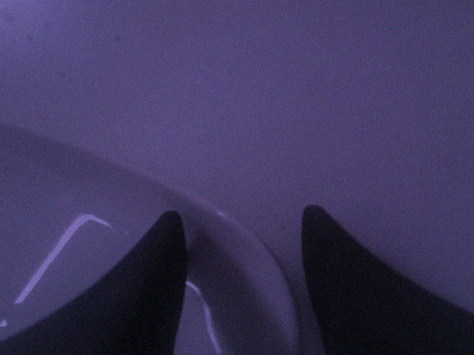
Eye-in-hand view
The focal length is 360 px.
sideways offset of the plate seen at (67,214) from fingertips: Left: 0.064 m
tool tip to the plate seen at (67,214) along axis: 0.025 m
